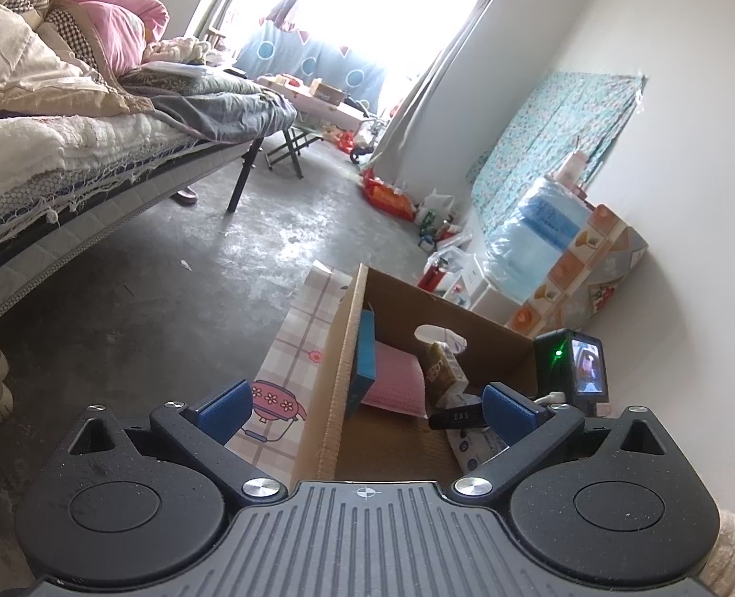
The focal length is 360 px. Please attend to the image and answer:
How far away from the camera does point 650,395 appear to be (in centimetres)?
62.1

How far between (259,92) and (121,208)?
0.60 m

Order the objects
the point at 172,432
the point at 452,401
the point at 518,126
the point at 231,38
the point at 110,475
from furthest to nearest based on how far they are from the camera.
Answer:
1. the point at 231,38
2. the point at 518,126
3. the point at 452,401
4. the point at 172,432
5. the point at 110,475

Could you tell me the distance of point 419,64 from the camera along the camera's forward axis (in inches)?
117.92

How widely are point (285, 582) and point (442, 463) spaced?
0.36 metres

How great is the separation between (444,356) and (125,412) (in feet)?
2.06

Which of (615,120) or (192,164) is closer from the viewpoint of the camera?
(192,164)

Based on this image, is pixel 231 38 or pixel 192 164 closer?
pixel 192 164

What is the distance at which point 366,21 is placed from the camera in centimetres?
277.6

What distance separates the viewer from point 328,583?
4.1cm

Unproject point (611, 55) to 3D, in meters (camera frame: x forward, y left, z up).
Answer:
(1.198, -1.250, 1.250)

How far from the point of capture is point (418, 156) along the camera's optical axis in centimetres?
235.2

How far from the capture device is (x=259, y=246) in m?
1.30

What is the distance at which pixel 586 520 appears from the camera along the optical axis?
0.05 metres

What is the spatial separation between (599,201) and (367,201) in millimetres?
1518

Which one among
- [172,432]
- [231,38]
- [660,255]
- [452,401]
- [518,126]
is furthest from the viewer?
[231,38]

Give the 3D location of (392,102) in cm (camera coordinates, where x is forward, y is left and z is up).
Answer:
(325.2, -25.2, 198.2)

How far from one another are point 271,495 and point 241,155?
136.8cm

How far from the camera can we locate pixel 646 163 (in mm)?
870

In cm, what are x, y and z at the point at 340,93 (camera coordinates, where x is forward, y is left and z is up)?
(218.2, 18.7, 140.4)

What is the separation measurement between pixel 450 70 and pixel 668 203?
186.0 centimetres

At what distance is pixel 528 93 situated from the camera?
200.6cm
